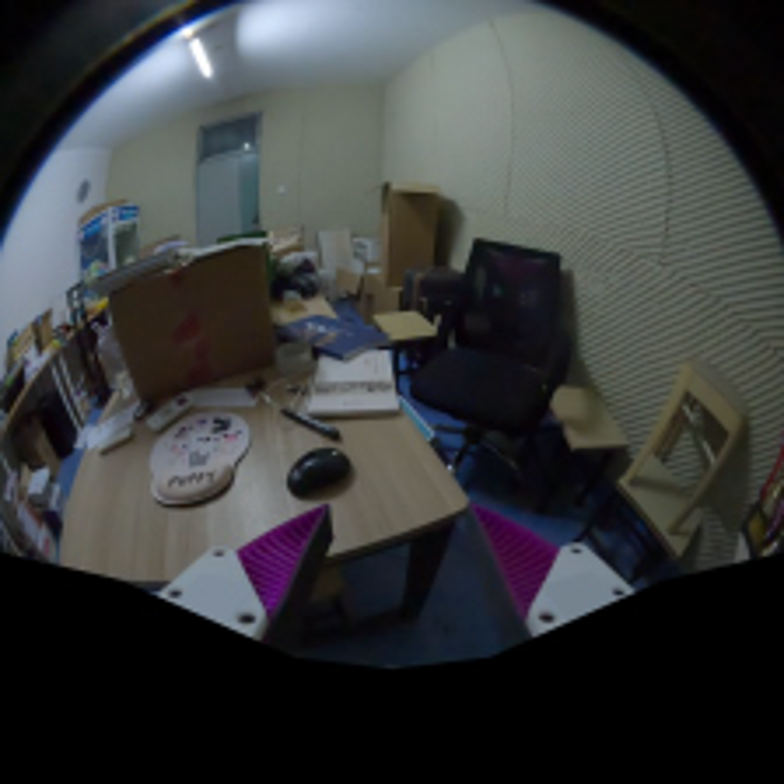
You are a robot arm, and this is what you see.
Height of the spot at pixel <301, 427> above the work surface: 0 millimeters
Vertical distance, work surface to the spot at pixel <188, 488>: 22 millimeters
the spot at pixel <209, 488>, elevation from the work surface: 18 millimeters
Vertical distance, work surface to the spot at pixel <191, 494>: 18 millimeters
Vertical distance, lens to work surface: 369 millimeters
